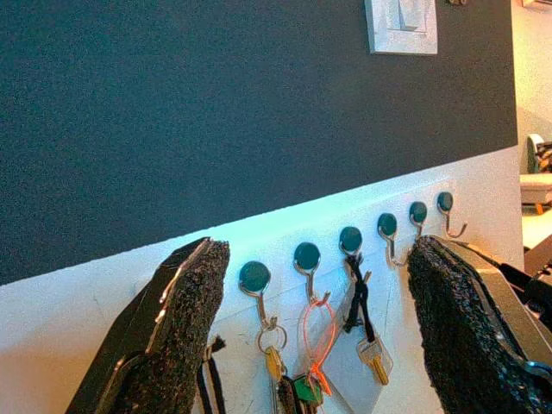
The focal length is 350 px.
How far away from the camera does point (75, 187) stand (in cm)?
16.8

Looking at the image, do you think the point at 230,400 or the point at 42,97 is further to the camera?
the point at 230,400

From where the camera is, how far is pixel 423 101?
1.034 feet

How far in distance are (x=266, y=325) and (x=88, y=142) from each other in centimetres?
14.6

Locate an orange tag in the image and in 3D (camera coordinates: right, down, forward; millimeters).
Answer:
[318, 331], at (27, 86, 243)

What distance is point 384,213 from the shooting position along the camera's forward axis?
0.282 meters

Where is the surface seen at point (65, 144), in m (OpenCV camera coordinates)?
(-0.101, -0.030, 0.166)

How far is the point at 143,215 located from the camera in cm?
18.5

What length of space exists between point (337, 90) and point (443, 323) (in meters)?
0.209

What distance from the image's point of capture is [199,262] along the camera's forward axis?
94mm

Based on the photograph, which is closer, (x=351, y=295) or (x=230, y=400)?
(x=230, y=400)

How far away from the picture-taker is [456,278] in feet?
0.273

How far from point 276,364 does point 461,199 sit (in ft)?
0.800

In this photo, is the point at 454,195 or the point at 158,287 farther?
the point at 454,195

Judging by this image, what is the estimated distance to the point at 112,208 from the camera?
0.177m

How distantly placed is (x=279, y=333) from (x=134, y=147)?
5.61 inches

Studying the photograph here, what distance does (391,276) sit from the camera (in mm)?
288

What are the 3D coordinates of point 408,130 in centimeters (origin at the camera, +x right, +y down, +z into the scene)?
(11.2, -6.6, 30.3)
